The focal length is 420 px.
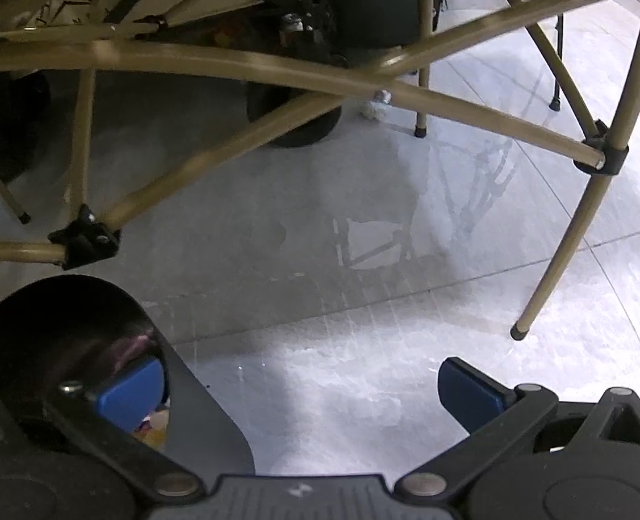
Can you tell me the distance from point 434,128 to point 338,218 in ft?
0.979

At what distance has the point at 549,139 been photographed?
242 mm

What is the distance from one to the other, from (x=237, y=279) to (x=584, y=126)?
0.487 meters

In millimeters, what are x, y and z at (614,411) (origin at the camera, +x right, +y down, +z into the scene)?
(66, 33, 72)

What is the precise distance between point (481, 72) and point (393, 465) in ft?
2.907

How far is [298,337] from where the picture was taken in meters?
0.546

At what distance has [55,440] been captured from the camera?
0.074 metres

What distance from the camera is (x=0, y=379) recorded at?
0.938ft

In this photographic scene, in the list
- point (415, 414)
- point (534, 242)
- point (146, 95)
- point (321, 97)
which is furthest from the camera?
point (146, 95)

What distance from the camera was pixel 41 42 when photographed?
5.49 inches

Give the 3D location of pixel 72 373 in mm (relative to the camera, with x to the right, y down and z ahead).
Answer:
(-241, 112, 353)

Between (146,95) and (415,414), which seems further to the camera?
(146,95)

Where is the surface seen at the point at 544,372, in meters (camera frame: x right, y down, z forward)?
(0.295, 0.146, 0.483)

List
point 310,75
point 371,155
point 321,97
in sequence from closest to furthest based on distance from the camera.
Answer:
point 310,75 < point 321,97 < point 371,155

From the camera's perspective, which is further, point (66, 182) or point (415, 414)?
point (66, 182)

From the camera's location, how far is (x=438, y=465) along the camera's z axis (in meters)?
0.061

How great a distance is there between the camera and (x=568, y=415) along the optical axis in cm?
7.8

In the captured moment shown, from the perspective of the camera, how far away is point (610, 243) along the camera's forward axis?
23.25 inches

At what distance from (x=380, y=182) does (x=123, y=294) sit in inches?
20.28

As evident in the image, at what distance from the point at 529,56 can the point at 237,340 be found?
1042mm

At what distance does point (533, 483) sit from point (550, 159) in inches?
31.88

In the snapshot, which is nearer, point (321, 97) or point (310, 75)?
point (310, 75)

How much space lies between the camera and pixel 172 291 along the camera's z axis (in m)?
0.604
